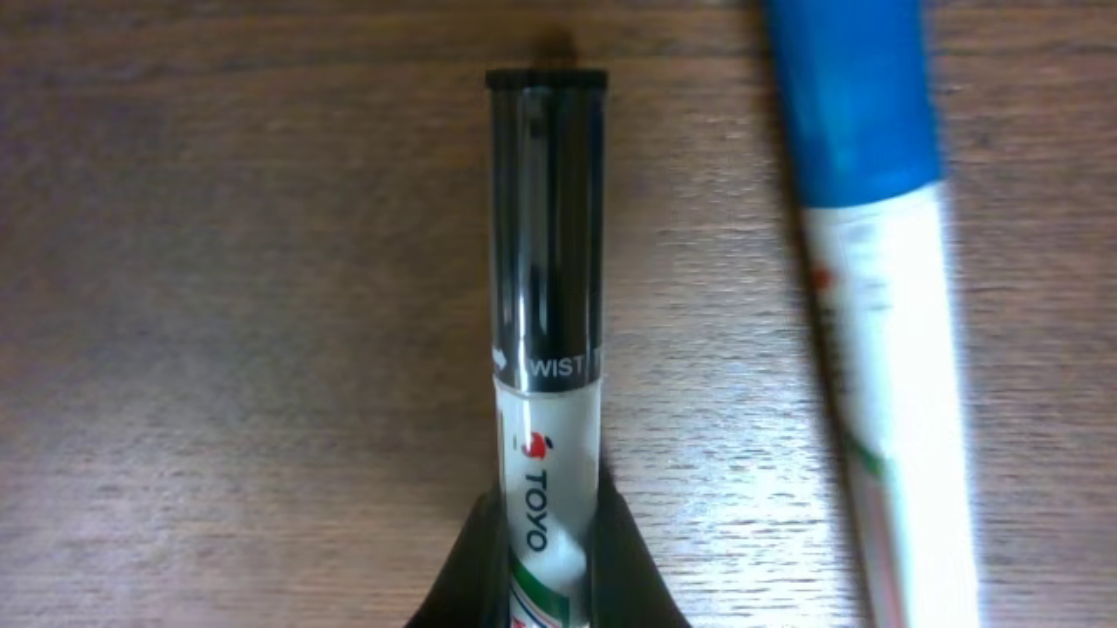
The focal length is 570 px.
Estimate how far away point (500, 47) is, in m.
0.074
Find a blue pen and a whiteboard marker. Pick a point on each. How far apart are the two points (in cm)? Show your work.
Blue pen: pixel (850, 60), depth ≈ 6.9 cm
Whiteboard marker: pixel (545, 102), depth ≈ 6.4 cm
Gap across the image ≈ 3.8 cm
Depth gap = 6.9 - 6.4 = 0.5 cm
Distance = sqrt(gap across the image^2 + depth gap^2) = sqrt(3.8^2 + 0.5^2) = 3.8 cm
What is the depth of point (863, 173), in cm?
7.2
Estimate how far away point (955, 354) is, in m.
0.088
